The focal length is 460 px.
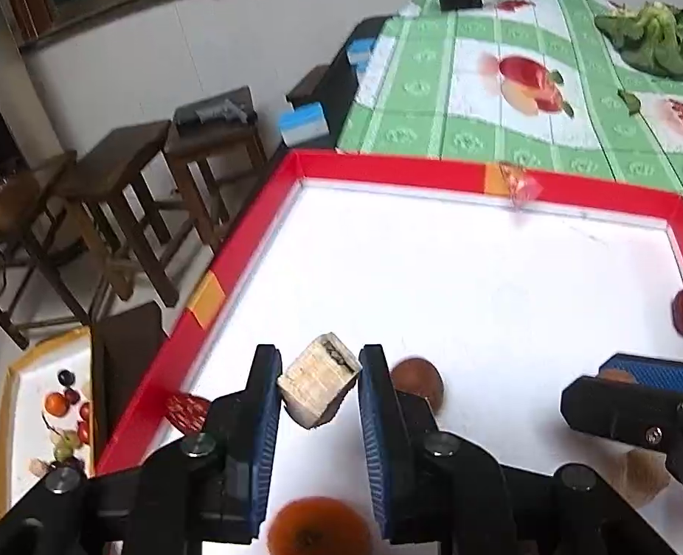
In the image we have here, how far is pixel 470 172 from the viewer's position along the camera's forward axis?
0.258m

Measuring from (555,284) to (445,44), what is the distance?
11.25 inches

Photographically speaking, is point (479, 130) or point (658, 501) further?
point (479, 130)

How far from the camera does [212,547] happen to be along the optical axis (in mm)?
149

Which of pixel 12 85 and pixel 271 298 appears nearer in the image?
pixel 271 298

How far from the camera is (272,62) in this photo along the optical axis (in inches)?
52.99

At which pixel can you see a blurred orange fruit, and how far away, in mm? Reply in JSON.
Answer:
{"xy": [319, 539], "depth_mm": 127}

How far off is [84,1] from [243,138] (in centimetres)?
105.0

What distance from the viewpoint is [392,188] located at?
0.279 meters

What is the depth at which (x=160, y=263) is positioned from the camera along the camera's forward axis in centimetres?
124.5

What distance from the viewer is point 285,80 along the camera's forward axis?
4.563ft

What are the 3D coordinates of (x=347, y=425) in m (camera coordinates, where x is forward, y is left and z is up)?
(0.181, -0.003, -0.061)

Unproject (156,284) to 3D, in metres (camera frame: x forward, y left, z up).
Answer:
(1.252, 0.537, -0.026)

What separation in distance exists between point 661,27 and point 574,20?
0.118 meters

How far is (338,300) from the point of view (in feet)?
0.751

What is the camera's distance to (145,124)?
125.5 centimetres

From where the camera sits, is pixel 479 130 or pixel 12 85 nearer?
pixel 479 130

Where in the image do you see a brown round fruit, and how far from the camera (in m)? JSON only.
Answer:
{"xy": [417, 381], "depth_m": 0.168}

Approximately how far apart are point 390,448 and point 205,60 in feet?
5.156
